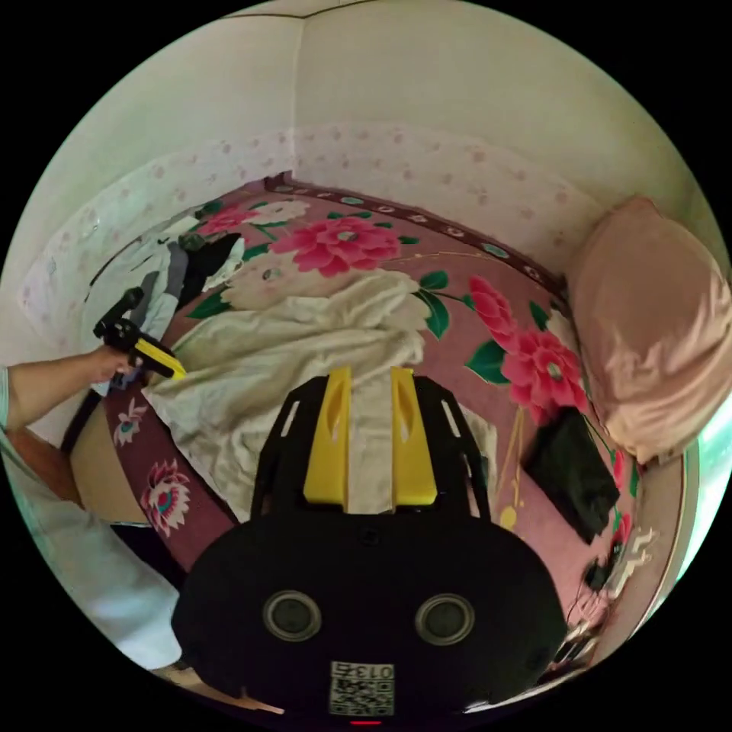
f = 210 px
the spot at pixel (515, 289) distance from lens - 88.1 centimeters.
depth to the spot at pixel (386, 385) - 52.7 centimeters.
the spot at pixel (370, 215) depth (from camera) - 115.8 centimeters.
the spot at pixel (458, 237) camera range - 110.1 centimeters.
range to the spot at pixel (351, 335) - 59.2 centimeters.
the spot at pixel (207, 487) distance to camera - 35.6 centimeters.
